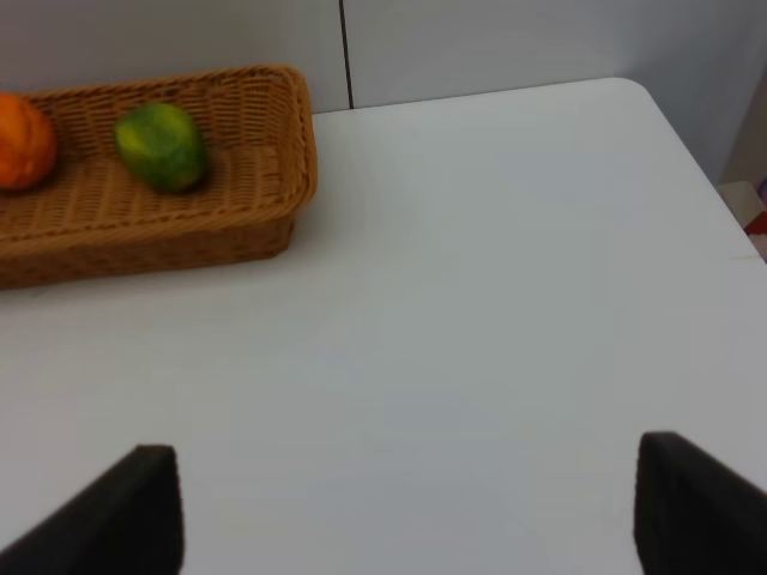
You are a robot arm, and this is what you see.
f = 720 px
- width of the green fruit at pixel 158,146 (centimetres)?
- ~6.3 cm
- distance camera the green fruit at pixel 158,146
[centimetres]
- ~54.8 cm
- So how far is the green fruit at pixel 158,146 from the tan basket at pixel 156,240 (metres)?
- ~0.103 m
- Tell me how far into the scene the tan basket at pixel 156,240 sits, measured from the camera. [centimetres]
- ~48.0 cm
